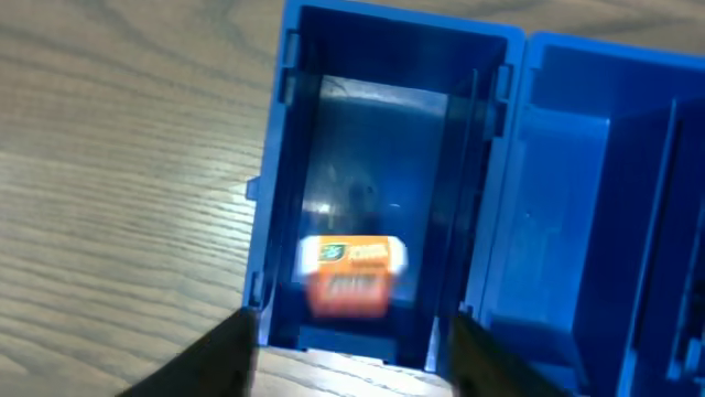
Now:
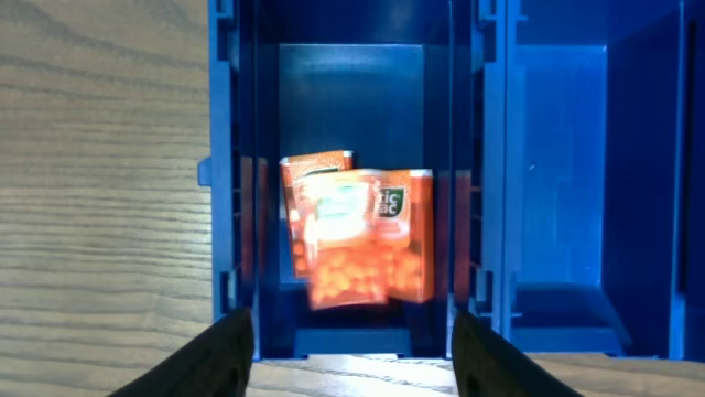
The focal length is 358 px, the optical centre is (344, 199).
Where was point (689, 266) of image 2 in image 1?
[642, 326]
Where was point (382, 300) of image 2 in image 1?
[376, 315]
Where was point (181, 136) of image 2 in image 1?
[223, 141]
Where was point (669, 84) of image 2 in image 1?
[651, 168]
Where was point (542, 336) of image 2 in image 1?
hidden
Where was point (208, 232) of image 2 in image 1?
[233, 229]
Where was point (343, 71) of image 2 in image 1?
[373, 107]
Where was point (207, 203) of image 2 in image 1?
[236, 203]
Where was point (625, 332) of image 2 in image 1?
[583, 374]
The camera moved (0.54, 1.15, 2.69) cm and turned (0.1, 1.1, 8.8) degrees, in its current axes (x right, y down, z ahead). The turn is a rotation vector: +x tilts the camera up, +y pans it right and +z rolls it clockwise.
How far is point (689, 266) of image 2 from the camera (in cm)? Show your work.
Match in image 1: (642, 326)
Lens distortion: small
Corrected for the turn = (642, 326) rotated by (-0.1, -1.1, -8.8) degrees = (646, 279)
Parallax in x = 646 - 689 = -43 px
Pixels from centre = 646 - 344 = 302 px
Depth = (focal length × move right - pixels from centre × move ahead) / parallax = (358 × 0.54 - 302 × 2.69) / (-43) = (193.32 - 812.38) / (-43) = -619.06 / (-43) = 14.4 cm
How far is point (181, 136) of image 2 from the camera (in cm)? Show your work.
Match in image 1: (223, 141)
Lens distortion: small
Corrected for the turn = (223, 141) rotated by (-0.1, -1.1, -8.8) degrees = (208, 161)
Parallax in x = 208 - 181 = 27 px
Pixels from centre = 208 - 344 = -136 px
Depth = (focal length × move right - pixels from centre × move ahead) / parallax = (358 × 0.54 - (-136) × 2.69) / 27 = (193.32 - (-365.84)) / 27 = 559.16 / 27 = 20.7 cm
